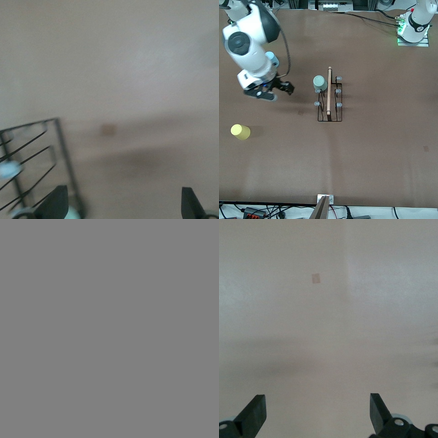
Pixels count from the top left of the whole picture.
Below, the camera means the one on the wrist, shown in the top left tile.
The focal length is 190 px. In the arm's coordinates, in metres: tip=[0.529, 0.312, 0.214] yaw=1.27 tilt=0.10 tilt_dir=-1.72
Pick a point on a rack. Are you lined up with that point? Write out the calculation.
Rack: at (28, 155)
Going straight down, the gripper lands at: (144, 136)
Error right in the image ≈ -0.245 m
Error up in the image ≈ -0.044 m
Image right, in the arm's axes = (cos(yaw), sin(yaw)) = (cos(1.27), sin(1.27)) = (0.296, 0.955)
Image up, in the arm's axes = (-sin(yaw), cos(yaw)) = (-0.955, 0.296)
Move = error right × image right + error up × image up = -0.245 × (0.296, 0.955) + (-0.044) × (-0.955, 0.296) = (-0.031, -0.247) m
Goal = tip + move = (0.529, 0.312) + (-0.031, -0.247) = (0.498, 0.065) m
Length of the move = √((-0.031)² + (-0.247)²) = 0.249 m
Lined up (within 0.02 m)? 0.249 ≥ 0.02, so no
